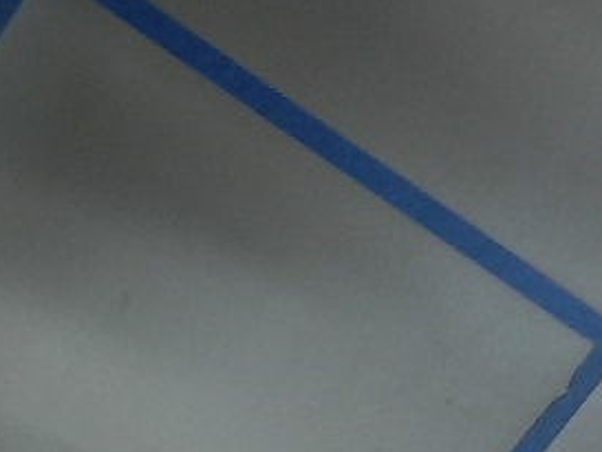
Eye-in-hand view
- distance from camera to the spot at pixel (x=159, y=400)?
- Around 34.9 cm.
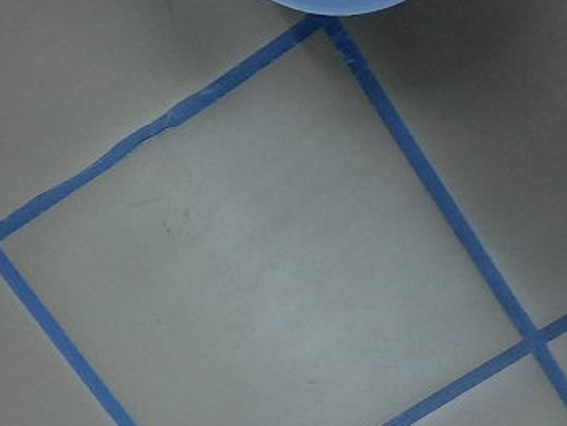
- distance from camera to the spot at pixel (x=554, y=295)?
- Around 46.1 cm.
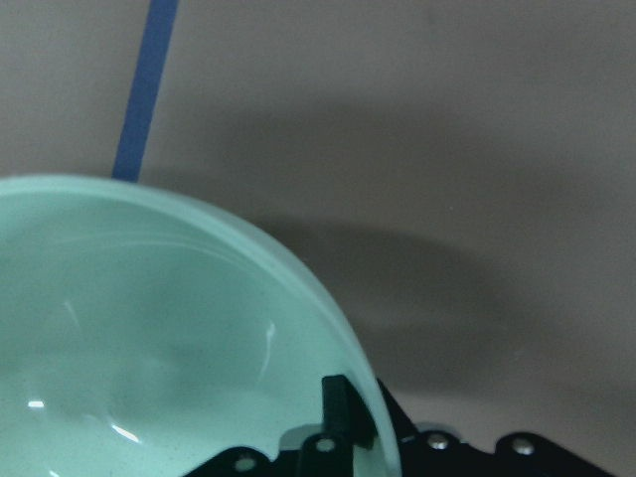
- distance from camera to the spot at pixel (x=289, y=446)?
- Around 11.4 cm.
